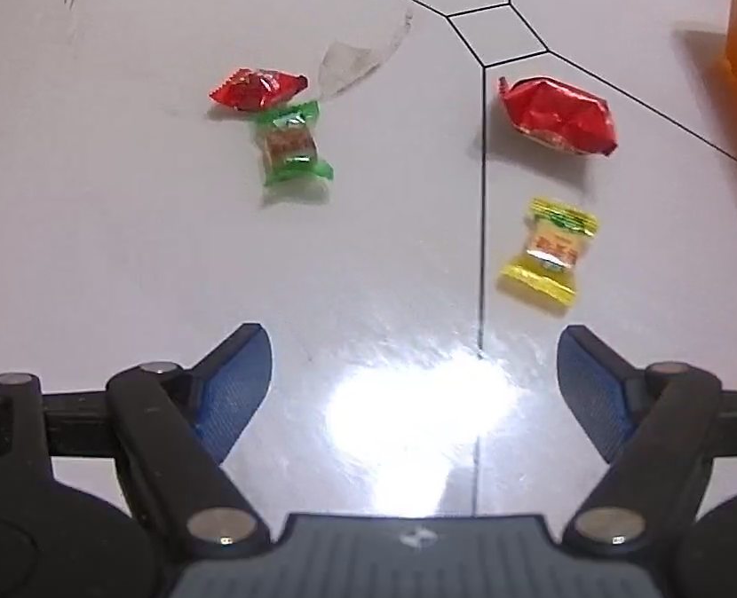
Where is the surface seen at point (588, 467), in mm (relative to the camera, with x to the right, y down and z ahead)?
(85, 70, 249)

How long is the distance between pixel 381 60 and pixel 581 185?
0.125 metres

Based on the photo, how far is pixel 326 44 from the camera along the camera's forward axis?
13.40 inches

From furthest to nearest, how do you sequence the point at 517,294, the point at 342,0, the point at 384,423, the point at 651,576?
the point at 342,0
the point at 517,294
the point at 384,423
the point at 651,576

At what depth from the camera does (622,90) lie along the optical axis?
0.341 metres

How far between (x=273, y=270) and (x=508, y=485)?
0.426 ft

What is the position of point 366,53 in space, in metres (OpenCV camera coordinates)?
(-0.002, -0.131, 0.338)

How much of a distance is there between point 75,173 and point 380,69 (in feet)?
0.545

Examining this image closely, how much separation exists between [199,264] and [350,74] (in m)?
0.132

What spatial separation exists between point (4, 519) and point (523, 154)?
11.61 inches

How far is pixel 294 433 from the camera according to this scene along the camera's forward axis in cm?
25.0

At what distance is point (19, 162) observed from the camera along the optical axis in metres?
0.293

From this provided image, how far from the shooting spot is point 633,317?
27.9 cm

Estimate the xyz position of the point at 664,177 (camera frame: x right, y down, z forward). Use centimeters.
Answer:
(15.4, -6.0, 31.5)

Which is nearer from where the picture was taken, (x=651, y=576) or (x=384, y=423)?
(x=651, y=576)

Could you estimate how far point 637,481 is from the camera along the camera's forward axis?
0.071 metres

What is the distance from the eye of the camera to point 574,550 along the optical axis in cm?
6.3

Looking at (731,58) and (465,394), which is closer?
(465,394)

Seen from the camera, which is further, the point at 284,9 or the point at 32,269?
the point at 284,9

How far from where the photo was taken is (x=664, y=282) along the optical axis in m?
0.287

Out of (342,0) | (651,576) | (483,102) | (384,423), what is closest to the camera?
(651,576)

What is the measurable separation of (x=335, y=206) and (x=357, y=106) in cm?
6.1

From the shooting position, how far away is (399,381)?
0.857 ft
